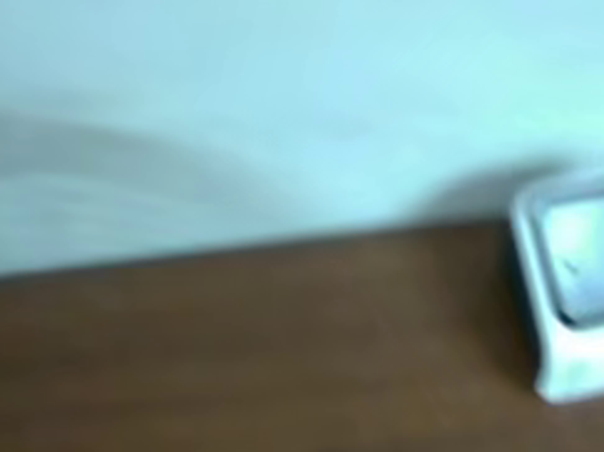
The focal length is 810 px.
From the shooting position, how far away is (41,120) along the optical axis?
1.452 feet

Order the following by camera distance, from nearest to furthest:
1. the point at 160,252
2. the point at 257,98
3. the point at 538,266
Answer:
the point at 257,98 < the point at 538,266 < the point at 160,252

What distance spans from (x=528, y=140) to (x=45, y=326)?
1.129ft

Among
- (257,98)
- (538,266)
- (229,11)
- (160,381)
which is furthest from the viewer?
(160,381)

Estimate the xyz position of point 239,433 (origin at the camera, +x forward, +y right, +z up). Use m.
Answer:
(0.514, -0.039, -0.132)

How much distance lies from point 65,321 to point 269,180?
0.171 m

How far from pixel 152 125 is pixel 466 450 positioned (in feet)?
0.905

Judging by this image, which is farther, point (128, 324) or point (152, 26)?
point (128, 324)

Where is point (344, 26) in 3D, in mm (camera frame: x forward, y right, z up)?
(405, 22, 100)

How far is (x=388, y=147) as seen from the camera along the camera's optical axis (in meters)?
0.503

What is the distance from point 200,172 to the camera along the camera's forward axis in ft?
1.649

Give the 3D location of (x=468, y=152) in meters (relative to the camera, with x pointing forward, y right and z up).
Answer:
(0.519, 0.108, 0.047)

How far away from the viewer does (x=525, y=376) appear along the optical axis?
525 millimetres

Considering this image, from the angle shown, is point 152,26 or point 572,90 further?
point 572,90

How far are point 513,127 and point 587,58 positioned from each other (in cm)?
6.8

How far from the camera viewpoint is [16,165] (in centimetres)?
47.3

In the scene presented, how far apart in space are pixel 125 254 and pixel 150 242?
23mm

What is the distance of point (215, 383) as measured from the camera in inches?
20.91

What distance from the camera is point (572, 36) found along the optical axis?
0.430 m

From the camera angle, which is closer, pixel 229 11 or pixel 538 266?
pixel 229 11

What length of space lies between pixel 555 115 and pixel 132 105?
25.4 cm

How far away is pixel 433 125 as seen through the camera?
489 mm

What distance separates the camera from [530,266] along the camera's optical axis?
0.480 metres
